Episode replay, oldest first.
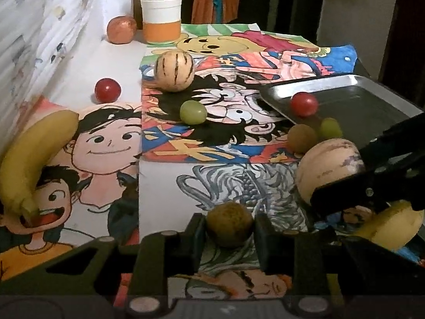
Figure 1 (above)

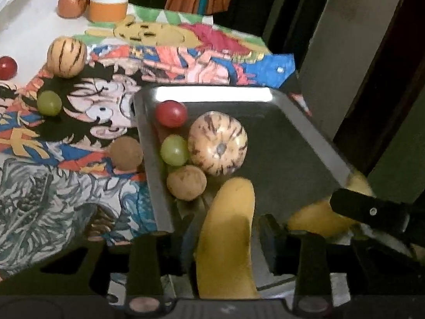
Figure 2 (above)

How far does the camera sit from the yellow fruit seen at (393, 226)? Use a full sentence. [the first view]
The camera is separated from the yellow fruit seen at (393, 226) by 14.8 cm.

